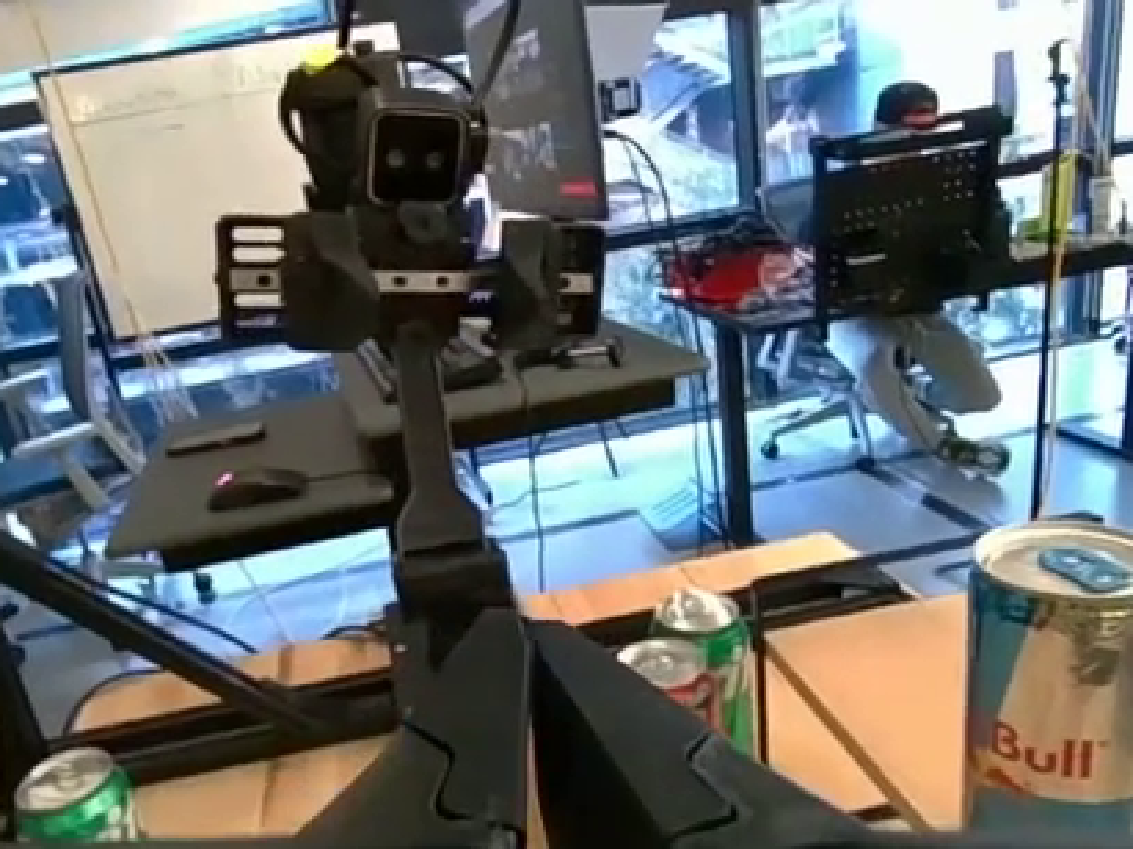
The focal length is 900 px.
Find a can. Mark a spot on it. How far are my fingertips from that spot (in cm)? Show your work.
Where the fingertips would meet: at (548, 647), depth ≈ 10.9 cm
Can: at (73, 795), depth ≈ 50.8 cm
Ahead = object depth - fingertip depth = 50.8 - 10.9 = 39.9 cm
Right of the fingertips ≈ -23.2 cm
Down from the fingertips ≈ 15.3 cm
Straight-line distance = √(ahead² + right² + down²) = √(39.9² + (-23.2)² + 15.3²) = 48.6 cm
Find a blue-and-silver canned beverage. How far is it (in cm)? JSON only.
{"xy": [1070, 580], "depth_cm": 25.8}
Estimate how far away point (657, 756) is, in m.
0.069
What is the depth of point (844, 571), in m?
0.809
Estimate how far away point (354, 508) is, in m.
1.091
